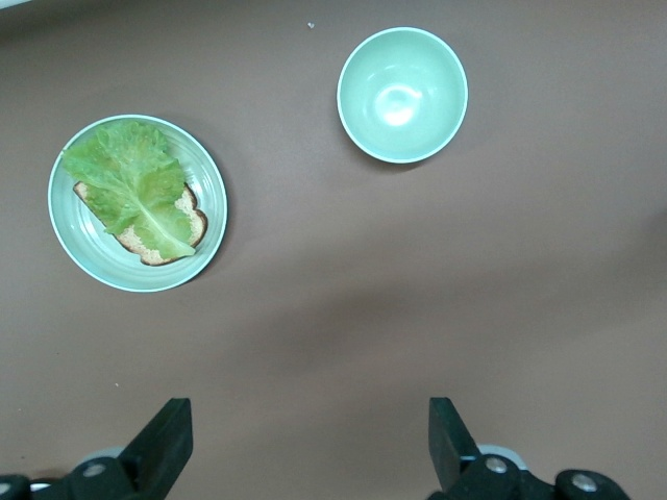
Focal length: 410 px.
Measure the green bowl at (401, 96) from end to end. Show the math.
Real size ~ 13.5 cm
Endpoints: (402, 27), (402, 163)
Size in pixels = 163 - 27 = 136 px
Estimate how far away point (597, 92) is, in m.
0.469
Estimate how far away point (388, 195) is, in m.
0.483
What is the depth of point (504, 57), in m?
0.462
